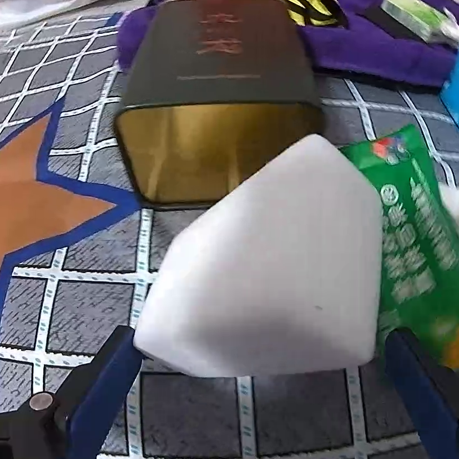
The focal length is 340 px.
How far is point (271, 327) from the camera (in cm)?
8.3
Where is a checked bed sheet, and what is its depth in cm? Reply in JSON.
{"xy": [258, 414], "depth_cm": 11.4}
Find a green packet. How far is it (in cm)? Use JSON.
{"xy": [429, 253], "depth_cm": 12.1}
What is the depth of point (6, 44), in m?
0.237
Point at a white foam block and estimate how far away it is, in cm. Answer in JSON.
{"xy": [263, 263], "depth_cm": 8.3}
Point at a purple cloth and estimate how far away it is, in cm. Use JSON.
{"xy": [380, 41], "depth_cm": 19.7}
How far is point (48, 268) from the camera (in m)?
0.134
